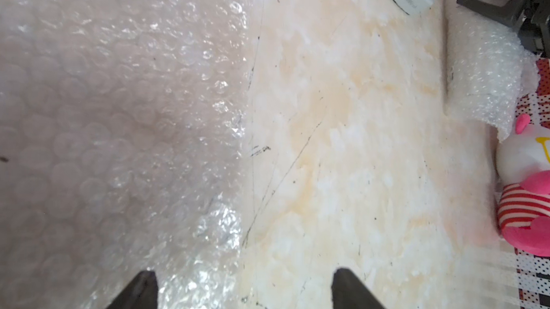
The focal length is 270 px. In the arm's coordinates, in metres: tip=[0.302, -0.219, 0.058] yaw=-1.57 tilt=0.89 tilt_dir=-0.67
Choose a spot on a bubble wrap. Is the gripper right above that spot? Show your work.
Bubble wrap: at (48, 18)
Spot straight below the gripper: (185, 258)
Offset right in the image ≈ -0.063 m
Offset up in the image ≈ 0.091 m
Image right, in the arm's axes = (cos(yaw), sin(yaw)) = (cos(-1.57), sin(-1.57)) = (0.001, -1.000)
Image up, in the arm's axes = (-sin(yaw), cos(yaw)) = (1.000, 0.001)
Move = offset right × image right + offset up × image up = -0.063 × (0.001, -1.000) + 0.091 × (1.000, 0.001) = (0.091, 0.063) m
New position = tip + move = (0.302, -0.219) + (0.091, 0.063) = (0.393, -0.156) m
Length of the move = √(0.091² + 0.063²) = 0.111 m
Lined up (within 0.02 m)? 0.111 ≥ 0.02, so no
